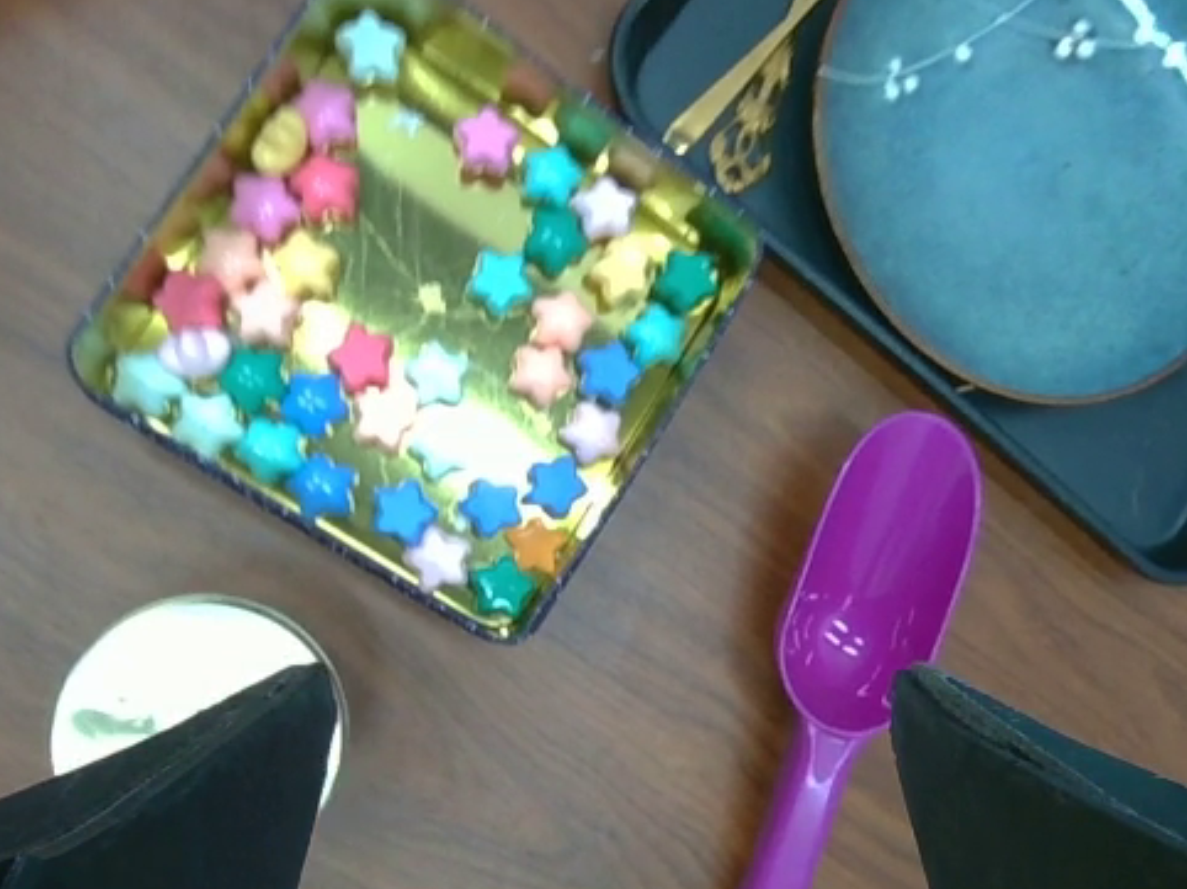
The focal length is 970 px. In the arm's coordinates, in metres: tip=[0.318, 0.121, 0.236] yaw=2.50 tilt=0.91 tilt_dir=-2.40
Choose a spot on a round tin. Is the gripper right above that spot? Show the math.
Round tin: pixel (178, 656)
Where the gripper would land: (486, 628)
Error right in the image ≈ -0.093 m
Error up in the image ≈ -0.006 m
Image right, in the arm's axes = (cos(yaw), sin(yaw)) = (cos(2.50), sin(2.50)) = (-0.801, 0.598)
Image up, in the arm's axes = (-sin(yaw), cos(yaw)) = (-0.598, -0.801)
Move = error right * image right + error up * image up = -0.093 * (-0.801, 0.598) + (-0.006) * (-0.598, -0.801) = (0.078, -0.051) m
New position = tip + move = (0.318, 0.121) + (0.078, -0.051) = (0.396, 0.070) m
Distance to move = sqrt(0.078^2 + (-0.051)^2) = 0.093 m
Lined up (within 0.02 m)? 0.093 >= 0.02, so no
